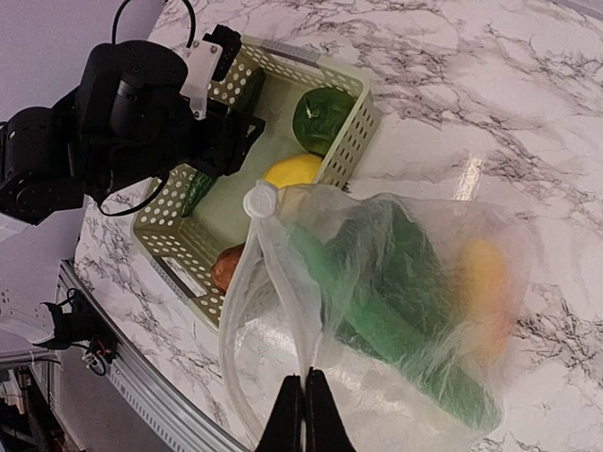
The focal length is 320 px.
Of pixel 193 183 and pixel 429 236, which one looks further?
pixel 193 183

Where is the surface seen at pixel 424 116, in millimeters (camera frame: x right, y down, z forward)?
(140, -115, 317)

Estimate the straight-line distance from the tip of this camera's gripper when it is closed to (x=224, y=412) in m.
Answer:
0.396

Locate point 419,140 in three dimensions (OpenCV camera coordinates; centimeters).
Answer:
(13.3, -8.7, 31.8)

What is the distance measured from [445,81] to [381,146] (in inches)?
4.17

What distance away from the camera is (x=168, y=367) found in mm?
465

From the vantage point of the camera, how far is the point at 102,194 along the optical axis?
0.773ft

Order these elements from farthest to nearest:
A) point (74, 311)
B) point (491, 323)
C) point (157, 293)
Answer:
point (74, 311) → point (157, 293) → point (491, 323)

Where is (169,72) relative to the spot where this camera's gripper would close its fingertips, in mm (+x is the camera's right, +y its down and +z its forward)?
(-86, -155, 101)

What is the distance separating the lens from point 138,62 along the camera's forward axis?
181 millimetres

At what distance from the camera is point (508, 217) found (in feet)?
0.888

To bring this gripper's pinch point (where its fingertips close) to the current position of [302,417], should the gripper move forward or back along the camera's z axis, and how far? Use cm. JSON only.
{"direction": "back", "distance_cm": 1.8}

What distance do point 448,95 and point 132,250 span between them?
0.536 metres

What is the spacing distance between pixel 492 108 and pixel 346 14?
0.226m

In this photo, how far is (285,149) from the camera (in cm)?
38.9

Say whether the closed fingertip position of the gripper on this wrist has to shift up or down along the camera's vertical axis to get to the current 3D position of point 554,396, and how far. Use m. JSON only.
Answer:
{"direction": "down", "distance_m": 0.126}

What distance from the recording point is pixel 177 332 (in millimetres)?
458

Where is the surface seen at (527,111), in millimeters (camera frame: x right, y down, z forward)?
(242, -116, 263)

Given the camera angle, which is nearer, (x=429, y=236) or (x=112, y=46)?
(x=112, y=46)

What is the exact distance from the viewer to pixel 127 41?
0.611 feet

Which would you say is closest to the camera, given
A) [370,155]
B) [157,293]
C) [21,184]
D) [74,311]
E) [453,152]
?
[21,184]

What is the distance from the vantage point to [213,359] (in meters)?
0.421

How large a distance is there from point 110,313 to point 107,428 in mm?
308

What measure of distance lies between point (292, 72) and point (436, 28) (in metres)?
0.183

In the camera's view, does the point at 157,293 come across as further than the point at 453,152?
Yes

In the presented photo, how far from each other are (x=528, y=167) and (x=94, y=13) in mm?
832

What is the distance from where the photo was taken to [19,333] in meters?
0.396
